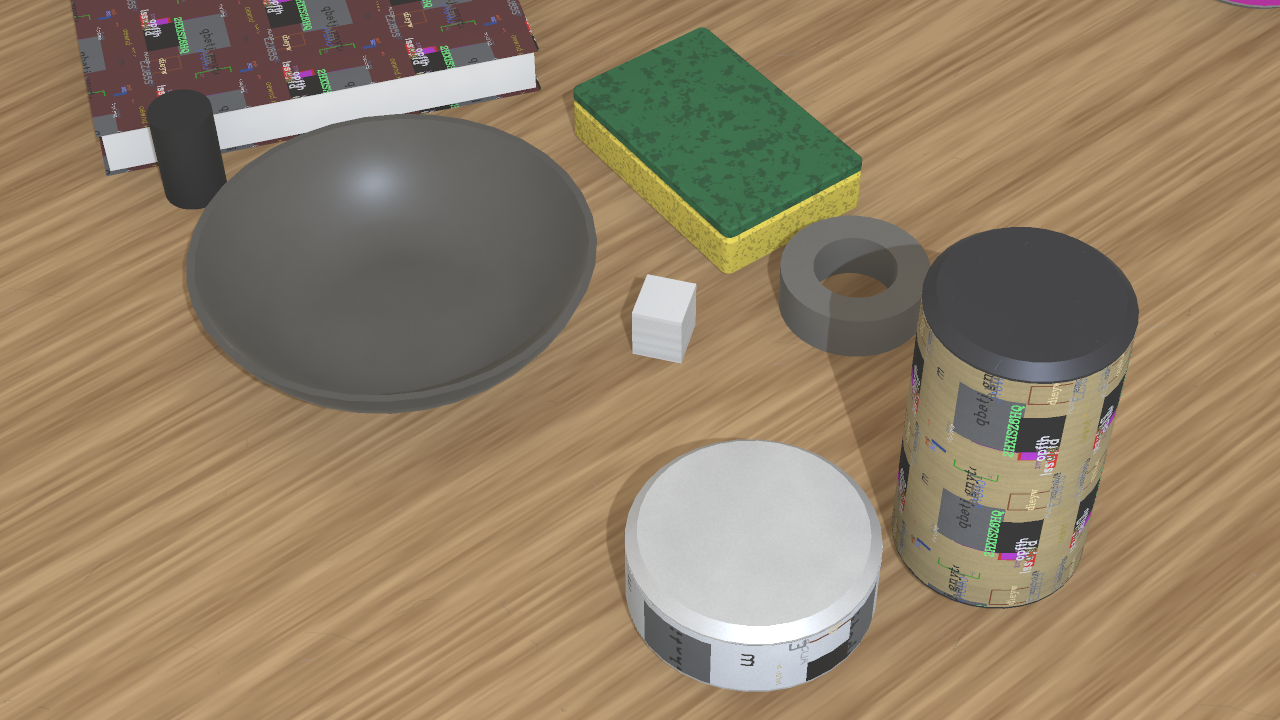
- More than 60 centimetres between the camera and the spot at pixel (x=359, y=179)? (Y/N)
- Y
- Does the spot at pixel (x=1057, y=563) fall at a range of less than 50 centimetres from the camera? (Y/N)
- N
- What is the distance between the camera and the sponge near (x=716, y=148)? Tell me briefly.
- The estimated depth of the sponge near (x=716, y=148) from the camera is 83.2 centimetres.
